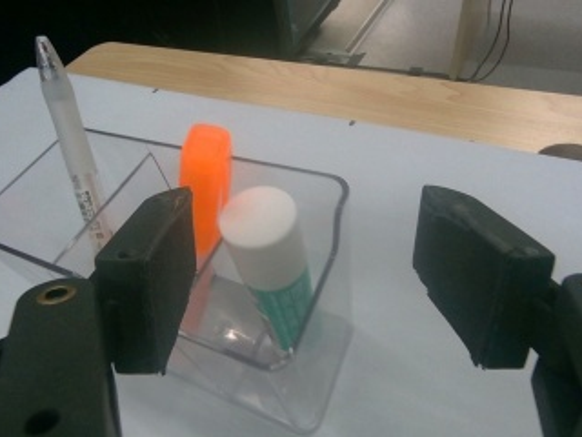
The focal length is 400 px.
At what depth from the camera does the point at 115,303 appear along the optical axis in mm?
71

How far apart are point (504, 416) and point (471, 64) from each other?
1.61 meters

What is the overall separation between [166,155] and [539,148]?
266 millimetres

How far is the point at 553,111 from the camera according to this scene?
1.021ft

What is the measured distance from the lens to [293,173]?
13.6 centimetres

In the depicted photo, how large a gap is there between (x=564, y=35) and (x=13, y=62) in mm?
1849

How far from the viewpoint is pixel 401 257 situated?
22.2 centimetres

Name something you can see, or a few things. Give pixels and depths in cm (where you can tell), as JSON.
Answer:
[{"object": "clear plastic organizer", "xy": [315, 386]}, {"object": "upright white pen", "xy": [77, 153], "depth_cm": 16.1}, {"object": "wooden strip", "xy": [402, 93], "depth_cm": 35.3}, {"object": "orange marker", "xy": [206, 173], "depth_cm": 13.6}, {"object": "glue stick", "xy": [270, 261]}]

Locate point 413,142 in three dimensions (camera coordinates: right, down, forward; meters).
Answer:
(0.086, -0.053, 0.281)

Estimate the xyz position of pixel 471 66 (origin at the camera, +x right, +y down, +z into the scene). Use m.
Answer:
(0.677, -0.570, 1.499)

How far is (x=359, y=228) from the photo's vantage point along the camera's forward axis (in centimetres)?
23.9

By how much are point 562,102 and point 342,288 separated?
279 millimetres

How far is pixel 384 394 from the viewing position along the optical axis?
178mm

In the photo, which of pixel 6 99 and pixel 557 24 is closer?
pixel 6 99

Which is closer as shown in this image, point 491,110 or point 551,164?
point 551,164

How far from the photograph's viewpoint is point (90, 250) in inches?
5.55

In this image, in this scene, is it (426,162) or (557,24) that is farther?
(557,24)

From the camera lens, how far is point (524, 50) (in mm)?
1530
